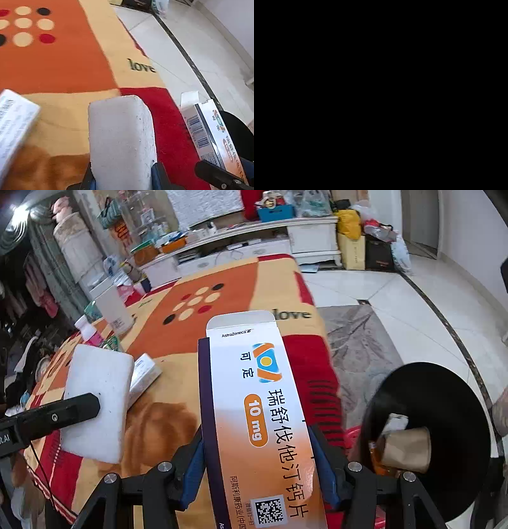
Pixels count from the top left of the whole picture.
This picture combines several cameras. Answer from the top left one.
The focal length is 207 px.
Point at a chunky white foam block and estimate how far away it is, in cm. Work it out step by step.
Location: (121, 169)
Opposite edges: (95, 180), (151, 176)
Size in the image = √((151 − 95)² + (180 − 176)²) = 56 px
Actual size ≈ 2.5 cm
Distance from the camera = focal length × actual size ÷ size in the image = 207 × 2.5 ÷ 56 = 9.2 cm
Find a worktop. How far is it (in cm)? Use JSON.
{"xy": [68, 58], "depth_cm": 28.6}
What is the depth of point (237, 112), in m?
1.481
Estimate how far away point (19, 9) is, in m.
0.315
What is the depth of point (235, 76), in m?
1.850
